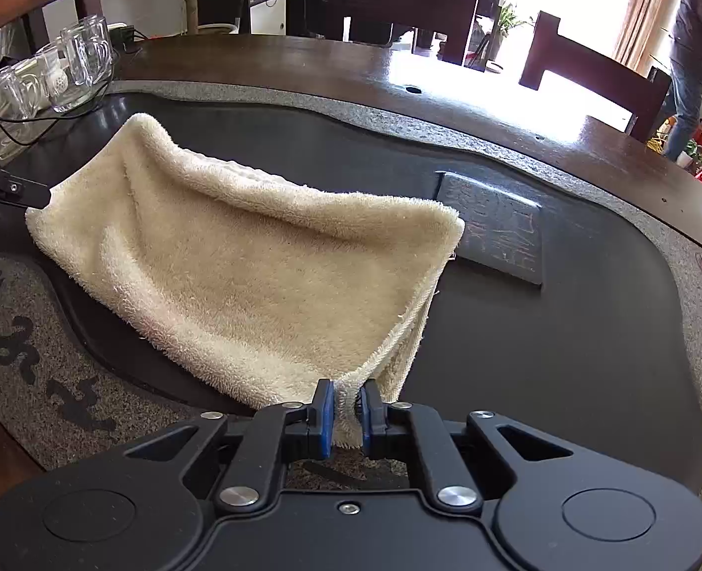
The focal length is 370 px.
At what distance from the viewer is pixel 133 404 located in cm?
16.5

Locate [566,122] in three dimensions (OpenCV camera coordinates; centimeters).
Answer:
(28.6, -21.9, 40.1)

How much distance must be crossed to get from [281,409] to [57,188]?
31.2cm

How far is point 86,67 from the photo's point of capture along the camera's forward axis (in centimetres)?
35.4

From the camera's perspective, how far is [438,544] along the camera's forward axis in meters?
0.043

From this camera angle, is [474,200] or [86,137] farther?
[86,137]

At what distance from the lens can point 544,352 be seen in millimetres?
206

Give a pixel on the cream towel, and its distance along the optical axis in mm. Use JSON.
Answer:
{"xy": [250, 275], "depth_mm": 214}

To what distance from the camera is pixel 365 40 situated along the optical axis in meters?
1.523

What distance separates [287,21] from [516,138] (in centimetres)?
206.0

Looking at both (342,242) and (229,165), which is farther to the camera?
(229,165)

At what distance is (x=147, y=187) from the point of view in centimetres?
24.5

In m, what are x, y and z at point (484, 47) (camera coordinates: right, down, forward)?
(0.862, -1.541, 1.930)

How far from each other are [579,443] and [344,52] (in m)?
0.535

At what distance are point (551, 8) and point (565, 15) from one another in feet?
0.504

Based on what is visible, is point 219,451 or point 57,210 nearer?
point 219,451

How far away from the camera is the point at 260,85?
0.381m

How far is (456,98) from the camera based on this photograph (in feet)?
1.283
